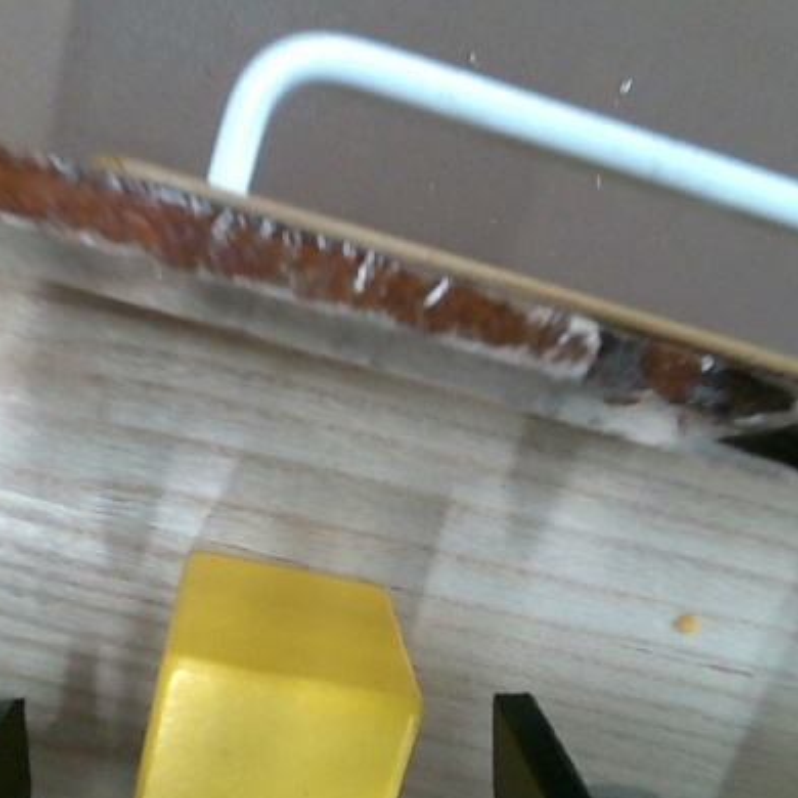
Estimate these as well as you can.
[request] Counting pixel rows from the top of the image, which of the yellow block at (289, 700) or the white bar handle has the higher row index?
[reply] the yellow block
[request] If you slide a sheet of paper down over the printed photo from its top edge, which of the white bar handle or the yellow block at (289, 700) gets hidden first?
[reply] the white bar handle
